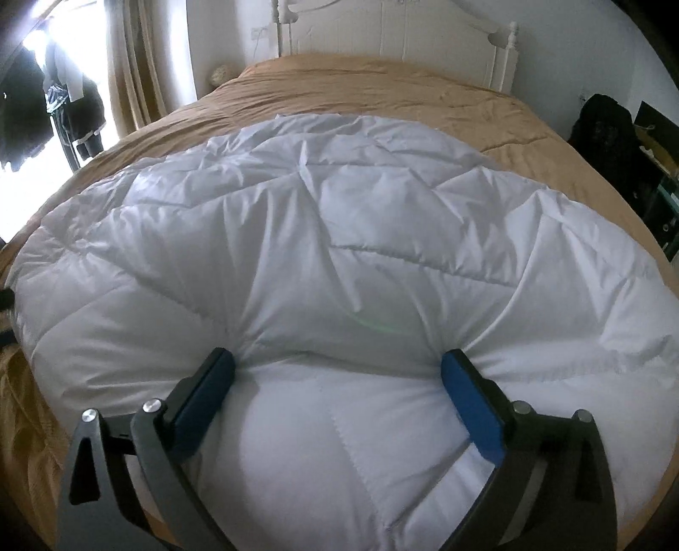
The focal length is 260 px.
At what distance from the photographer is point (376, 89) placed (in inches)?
26.29

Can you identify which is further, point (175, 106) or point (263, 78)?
point (175, 106)

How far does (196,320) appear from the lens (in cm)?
11.4

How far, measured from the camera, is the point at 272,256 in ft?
0.39

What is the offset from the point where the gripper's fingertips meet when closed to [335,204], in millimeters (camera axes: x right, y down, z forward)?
(-3, -78, 8)

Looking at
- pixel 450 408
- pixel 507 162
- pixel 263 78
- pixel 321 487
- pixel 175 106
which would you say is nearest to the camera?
pixel 321 487

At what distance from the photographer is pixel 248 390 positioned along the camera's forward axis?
0.10 metres

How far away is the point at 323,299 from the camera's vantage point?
0.362ft

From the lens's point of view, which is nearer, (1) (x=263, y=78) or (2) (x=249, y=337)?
(2) (x=249, y=337)

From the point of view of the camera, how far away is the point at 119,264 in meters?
0.11

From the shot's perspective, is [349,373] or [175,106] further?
[175,106]

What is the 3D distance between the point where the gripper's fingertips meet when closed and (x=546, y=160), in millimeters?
620

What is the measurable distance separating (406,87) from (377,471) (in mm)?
1028

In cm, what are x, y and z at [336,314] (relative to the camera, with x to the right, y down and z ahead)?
(-0.1, 1.4, 10.9)

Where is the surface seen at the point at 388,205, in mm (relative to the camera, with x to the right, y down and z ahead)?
(26, -40, 133)

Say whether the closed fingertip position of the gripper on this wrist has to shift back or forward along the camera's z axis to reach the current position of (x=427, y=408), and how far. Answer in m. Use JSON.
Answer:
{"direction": "back", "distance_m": 0.033}

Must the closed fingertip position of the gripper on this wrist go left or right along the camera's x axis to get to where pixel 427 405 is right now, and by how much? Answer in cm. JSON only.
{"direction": "right", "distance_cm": 3.6}

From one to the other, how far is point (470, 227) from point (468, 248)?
0.049 feet

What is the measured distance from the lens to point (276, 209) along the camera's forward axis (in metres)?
0.14

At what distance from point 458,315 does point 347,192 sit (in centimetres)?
8.7

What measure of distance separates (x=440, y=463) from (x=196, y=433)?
0.09 metres

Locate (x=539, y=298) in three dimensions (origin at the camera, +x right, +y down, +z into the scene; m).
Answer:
(0.105, 0.009, 0.108)

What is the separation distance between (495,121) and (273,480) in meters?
0.87

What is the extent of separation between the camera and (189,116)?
21.32 inches

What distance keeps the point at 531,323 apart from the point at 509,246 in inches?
1.80

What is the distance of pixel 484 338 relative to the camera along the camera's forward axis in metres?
0.11

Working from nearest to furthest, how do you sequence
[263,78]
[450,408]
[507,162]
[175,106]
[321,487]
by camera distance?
[321,487] < [450,408] < [507,162] < [263,78] < [175,106]
